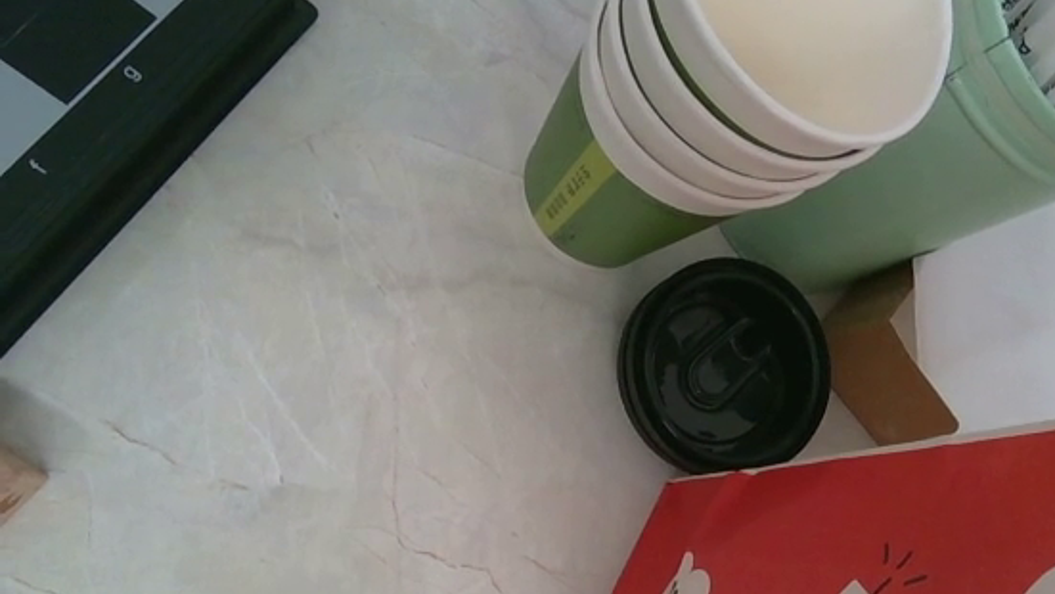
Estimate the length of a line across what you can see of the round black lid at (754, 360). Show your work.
Physical size ~ 9.2 cm
Edge pixels: (619, 377), (828, 351)
Size in pixels = sqrt((828 - 619)**2 + (377 - 351)**2) = 211 px
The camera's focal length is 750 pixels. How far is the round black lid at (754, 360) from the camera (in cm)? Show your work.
Distance from the camera = focal length * physical size / size in pixels = 750 * 9.2 / 211 = 32.7 cm
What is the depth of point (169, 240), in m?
0.261
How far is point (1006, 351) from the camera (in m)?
0.356
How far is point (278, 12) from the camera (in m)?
0.274
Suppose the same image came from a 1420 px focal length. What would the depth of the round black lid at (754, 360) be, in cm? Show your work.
Distance from the camera = focal length * physical size / size in pixels = 1420 * 9.2 / 211 = 61.9 cm
